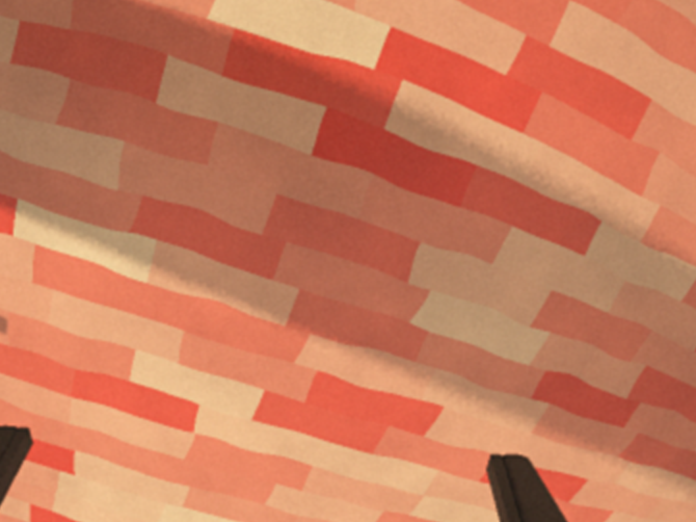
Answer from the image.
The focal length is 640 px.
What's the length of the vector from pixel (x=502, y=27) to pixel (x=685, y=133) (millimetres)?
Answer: 80 mm
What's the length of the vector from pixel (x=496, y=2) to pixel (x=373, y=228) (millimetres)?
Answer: 88 mm
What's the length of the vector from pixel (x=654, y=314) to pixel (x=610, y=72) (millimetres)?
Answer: 102 mm
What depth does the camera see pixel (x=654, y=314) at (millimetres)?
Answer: 243 mm
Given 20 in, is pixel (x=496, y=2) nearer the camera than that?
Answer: yes
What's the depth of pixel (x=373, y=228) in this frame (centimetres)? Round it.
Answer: 22 cm
